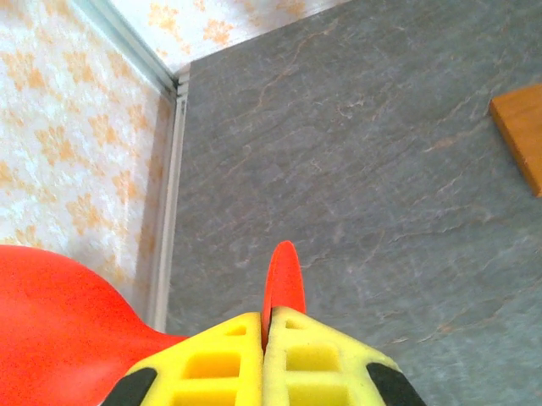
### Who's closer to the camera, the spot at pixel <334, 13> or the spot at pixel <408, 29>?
spot at pixel <408, 29>

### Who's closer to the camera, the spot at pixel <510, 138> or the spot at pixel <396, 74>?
spot at pixel <510, 138>

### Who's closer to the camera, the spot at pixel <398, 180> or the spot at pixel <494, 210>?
spot at pixel <494, 210>

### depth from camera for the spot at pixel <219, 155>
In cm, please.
52.5

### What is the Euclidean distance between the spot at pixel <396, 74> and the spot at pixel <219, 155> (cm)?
28.1

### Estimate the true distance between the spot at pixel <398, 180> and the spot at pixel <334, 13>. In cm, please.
33.3

